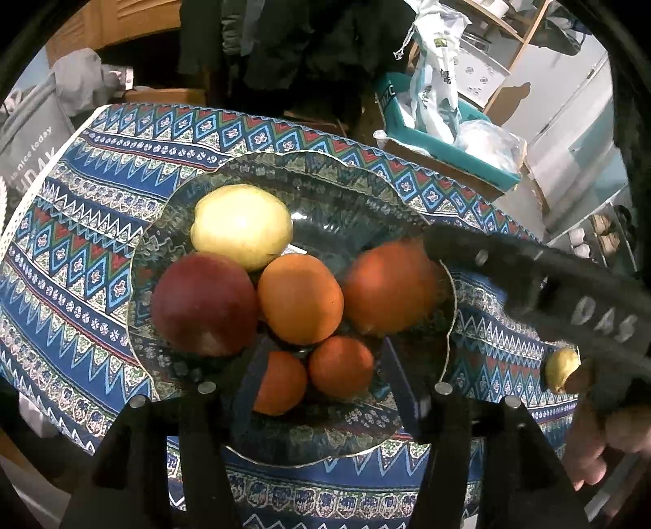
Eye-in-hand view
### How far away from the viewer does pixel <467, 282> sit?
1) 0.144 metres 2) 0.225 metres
2)

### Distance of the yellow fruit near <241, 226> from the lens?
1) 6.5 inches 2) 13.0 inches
1)

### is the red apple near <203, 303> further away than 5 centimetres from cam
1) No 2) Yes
2)

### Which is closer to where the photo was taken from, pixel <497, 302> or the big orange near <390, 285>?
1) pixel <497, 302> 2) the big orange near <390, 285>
2)

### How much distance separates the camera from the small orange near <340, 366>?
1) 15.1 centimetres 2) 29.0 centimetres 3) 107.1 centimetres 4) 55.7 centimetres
1)

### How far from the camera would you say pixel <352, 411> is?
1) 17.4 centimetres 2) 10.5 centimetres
1)

